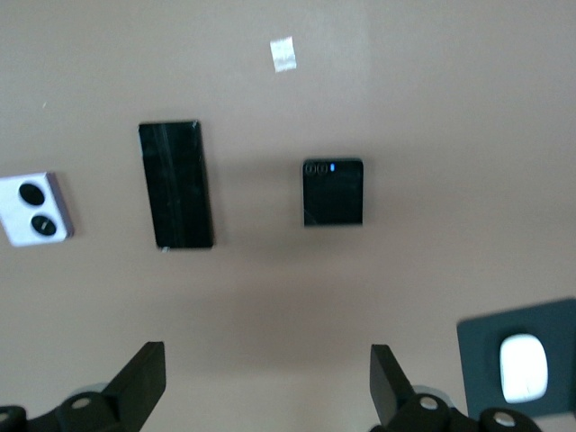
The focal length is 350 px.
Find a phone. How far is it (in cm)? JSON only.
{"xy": [173, 150], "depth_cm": 40.1}
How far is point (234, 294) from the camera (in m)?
0.473
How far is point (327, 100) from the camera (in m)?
0.388
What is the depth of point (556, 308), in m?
0.463
